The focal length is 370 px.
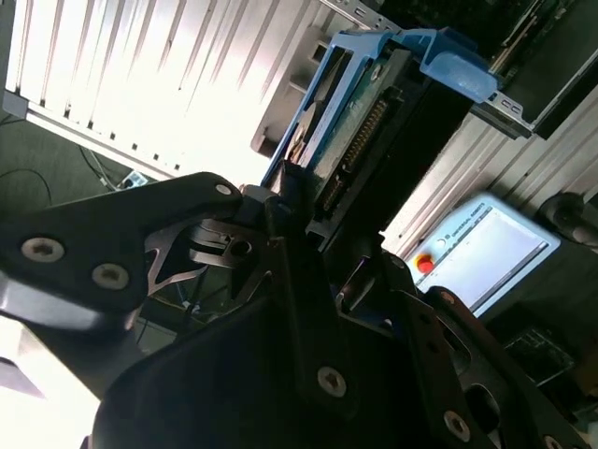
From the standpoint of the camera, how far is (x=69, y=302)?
0.209 feet

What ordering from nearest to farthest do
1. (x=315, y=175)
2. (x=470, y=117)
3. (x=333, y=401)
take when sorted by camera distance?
(x=333, y=401) → (x=315, y=175) → (x=470, y=117)

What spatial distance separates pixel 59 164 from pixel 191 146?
1.254 meters

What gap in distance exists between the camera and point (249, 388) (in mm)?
65

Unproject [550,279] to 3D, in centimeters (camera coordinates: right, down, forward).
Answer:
(126.4, 28.1, 182.7)

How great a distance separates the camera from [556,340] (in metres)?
1.887

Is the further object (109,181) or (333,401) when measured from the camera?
(109,181)

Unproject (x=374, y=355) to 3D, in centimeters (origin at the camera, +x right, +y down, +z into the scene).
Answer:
(1.8, 3.1, 8.5)

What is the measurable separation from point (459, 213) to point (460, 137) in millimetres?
133

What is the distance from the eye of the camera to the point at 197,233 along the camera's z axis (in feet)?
0.348

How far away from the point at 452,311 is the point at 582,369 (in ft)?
8.220

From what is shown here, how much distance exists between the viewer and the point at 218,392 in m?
0.062

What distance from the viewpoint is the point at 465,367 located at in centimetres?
9.9

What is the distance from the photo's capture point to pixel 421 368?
7.9 centimetres

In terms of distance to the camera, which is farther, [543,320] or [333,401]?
[543,320]

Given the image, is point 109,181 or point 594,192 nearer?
point 594,192

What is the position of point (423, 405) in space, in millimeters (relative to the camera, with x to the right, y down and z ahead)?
(24, 35, 70)

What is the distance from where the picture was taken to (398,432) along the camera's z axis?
0.069m

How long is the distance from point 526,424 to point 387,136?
0.081m

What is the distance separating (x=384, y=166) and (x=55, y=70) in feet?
2.208

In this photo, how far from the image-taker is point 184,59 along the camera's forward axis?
57.8 centimetres

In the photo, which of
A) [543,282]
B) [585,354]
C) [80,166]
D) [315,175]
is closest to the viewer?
[315,175]

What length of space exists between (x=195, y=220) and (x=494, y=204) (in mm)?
669
